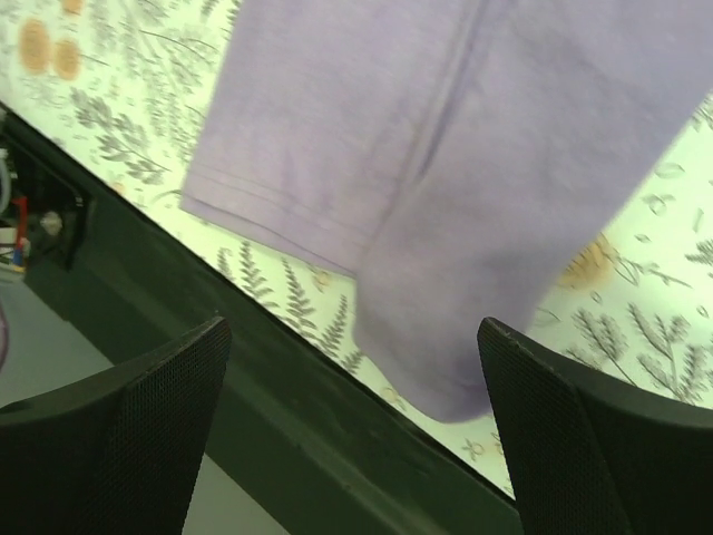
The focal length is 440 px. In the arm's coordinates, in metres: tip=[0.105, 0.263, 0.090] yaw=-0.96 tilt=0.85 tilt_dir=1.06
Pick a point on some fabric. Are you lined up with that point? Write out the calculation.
Fabric: pixel (431, 149)
Where the gripper would land if lowered vertically: (415, 297)
Error right in the picture ~ 0.002 m
Error up in the picture ~ 0.069 m
Picture right, in the arm's axes = (cos(yaw), sin(yaw)) = (cos(-0.96), sin(-0.96)) = (0.574, -0.819)
Picture up, in the arm's axes = (-sin(yaw), cos(yaw)) = (0.819, 0.574)
Move = error right * picture right + error up * picture up = 0.002 * (0.574, -0.819) + 0.069 * (0.819, 0.574) = (0.058, 0.038) m
Target = tip + move = (0.105, 0.263) + (0.058, 0.038) = (0.163, 0.301) m
Distance to move = sqrt(0.058**2 + 0.038**2) = 0.069 m
Lined up (within 0.02 m)? 0.069 >= 0.02, so no
